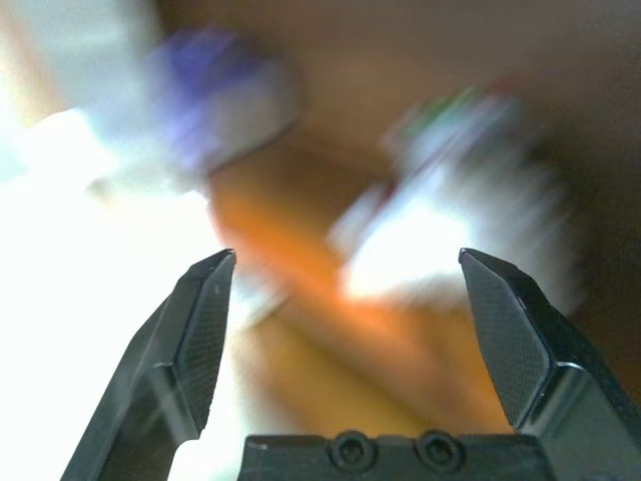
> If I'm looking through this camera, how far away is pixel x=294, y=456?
Around 63 millimeters.
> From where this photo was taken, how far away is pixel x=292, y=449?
Around 63 millimeters.
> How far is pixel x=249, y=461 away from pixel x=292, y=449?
Around 7 millimeters.
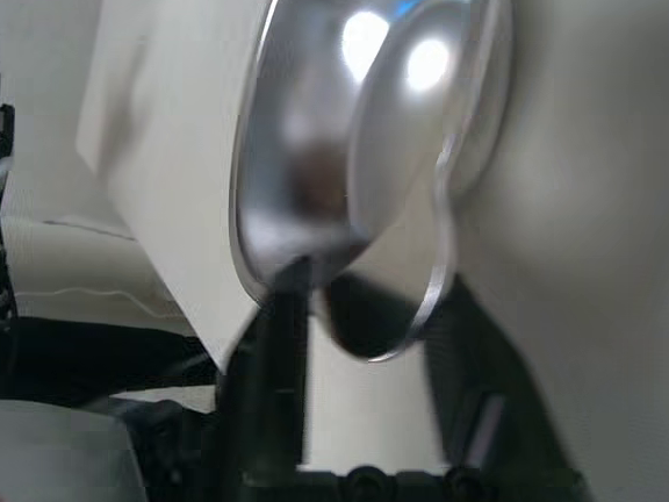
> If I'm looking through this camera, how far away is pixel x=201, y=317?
Around 299 millimeters.
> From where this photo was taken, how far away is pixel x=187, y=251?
Around 326 millimeters.
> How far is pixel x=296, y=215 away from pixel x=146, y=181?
Around 280 millimeters.
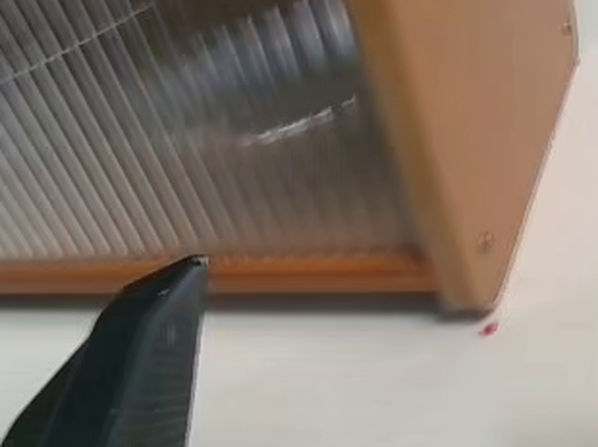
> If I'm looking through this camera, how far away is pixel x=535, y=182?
Around 228 millimeters.
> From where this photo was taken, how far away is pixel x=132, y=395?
Around 77 millimeters.
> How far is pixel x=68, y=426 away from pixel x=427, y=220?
Around 118 millimeters.
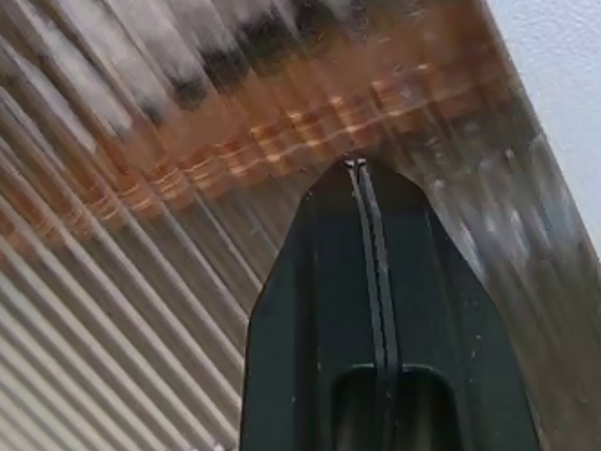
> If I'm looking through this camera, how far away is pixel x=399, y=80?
Around 106 millimeters.
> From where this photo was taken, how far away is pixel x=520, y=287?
Around 119 millimeters.
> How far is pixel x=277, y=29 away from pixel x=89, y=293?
Around 83 millimeters.
